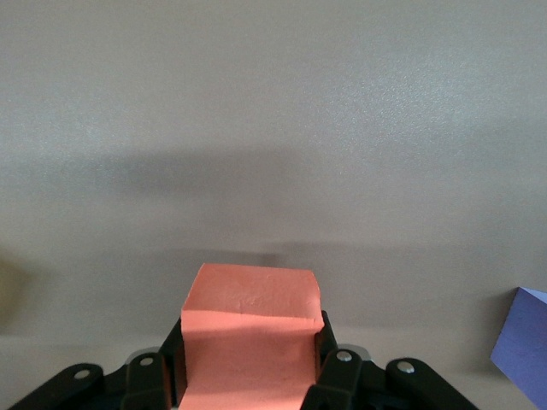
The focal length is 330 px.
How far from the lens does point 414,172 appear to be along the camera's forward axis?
0.719 feet

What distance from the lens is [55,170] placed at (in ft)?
0.745

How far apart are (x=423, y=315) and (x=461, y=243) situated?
0.059 m

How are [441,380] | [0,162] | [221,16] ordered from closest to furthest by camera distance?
[441,380], [221,16], [0,162]

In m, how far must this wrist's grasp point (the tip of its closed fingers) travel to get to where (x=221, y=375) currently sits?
0.035

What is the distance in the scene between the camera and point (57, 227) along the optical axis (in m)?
0.235

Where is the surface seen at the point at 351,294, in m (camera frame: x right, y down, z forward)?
(0.055, 0.063, 0.237)

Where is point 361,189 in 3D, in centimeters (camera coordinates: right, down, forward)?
(5.8, -1.2, 22.3)

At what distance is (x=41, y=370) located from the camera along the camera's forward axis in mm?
254

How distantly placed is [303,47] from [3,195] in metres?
0.230

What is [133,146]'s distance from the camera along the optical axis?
222mm

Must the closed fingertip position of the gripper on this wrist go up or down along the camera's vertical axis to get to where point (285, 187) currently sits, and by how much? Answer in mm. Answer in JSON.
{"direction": "up", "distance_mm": 73}

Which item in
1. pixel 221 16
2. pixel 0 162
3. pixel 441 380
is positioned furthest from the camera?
pixel 0 162

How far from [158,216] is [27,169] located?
0.316 feet

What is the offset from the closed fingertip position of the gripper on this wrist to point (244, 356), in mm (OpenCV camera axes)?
(-1, 0, -33)

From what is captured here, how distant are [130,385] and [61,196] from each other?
0.590 ft

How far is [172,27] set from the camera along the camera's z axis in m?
0.207

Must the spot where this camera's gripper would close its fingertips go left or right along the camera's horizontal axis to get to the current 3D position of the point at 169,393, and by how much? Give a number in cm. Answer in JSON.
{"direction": "left", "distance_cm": 2.3}

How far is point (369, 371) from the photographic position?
0.113m

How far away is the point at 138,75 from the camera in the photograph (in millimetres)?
213

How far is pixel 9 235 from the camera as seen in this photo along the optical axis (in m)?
0.237

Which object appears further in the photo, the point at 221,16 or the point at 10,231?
the point at 10,231

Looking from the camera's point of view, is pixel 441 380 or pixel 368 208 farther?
pixel 368 208

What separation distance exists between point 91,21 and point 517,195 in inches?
11.83

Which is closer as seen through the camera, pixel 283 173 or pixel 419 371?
pixel 419 371

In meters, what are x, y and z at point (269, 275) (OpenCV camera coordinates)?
(-0.003, 0.033, 0.157)

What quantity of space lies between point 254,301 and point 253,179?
0.105 meters
